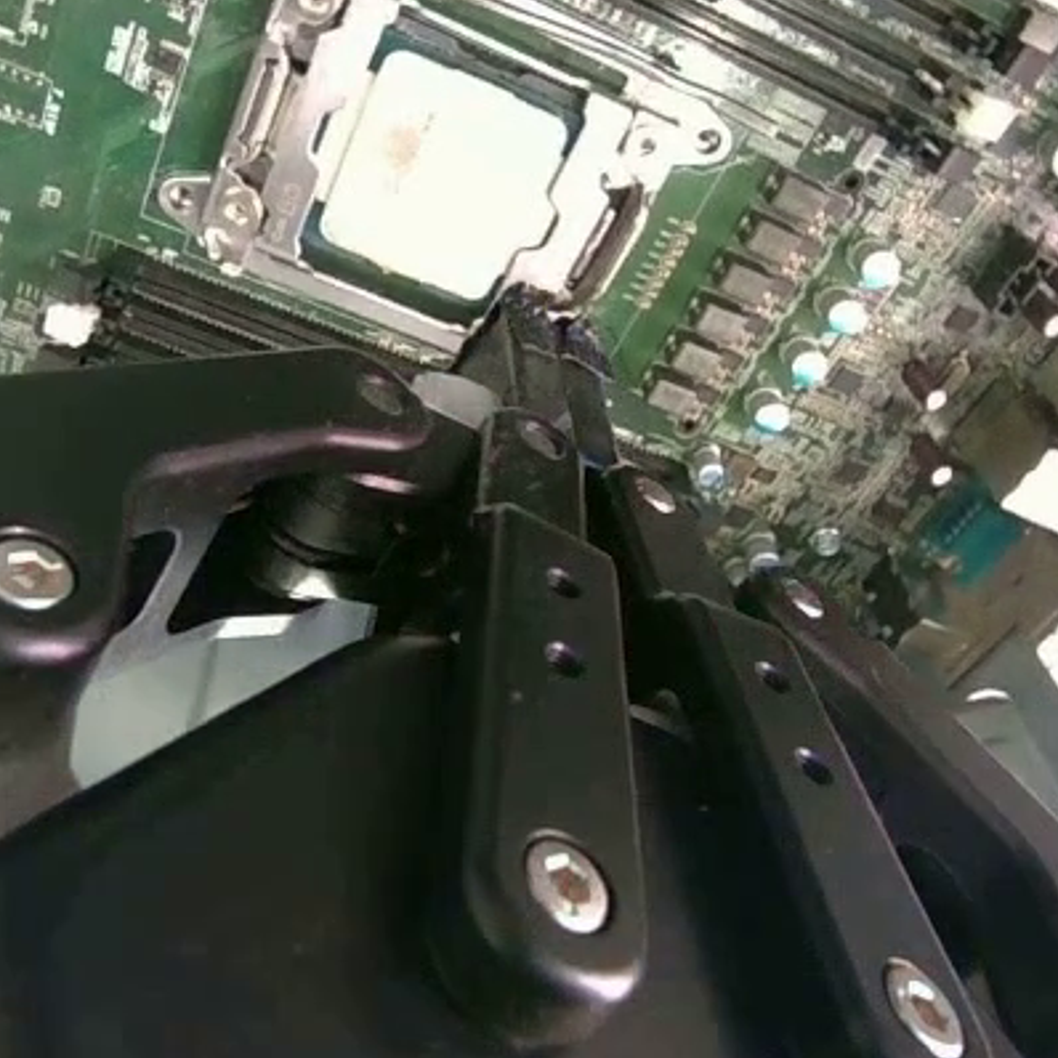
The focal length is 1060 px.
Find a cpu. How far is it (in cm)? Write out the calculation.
Position in the image: (439, 163)
Opposite edges: (326, 136), (548, 225)
Apparent size = sqrt((548 - 326)^2 + (225 - 136)^2) = 239 px
Real size ≈ 4.8 cm
Distance = focal length * real size / apparent size = 1060 * 4.8 / 239 = 21.3 cm
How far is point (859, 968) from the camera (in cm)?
6.4
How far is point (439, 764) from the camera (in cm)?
7.4
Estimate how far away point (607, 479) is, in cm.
12.5
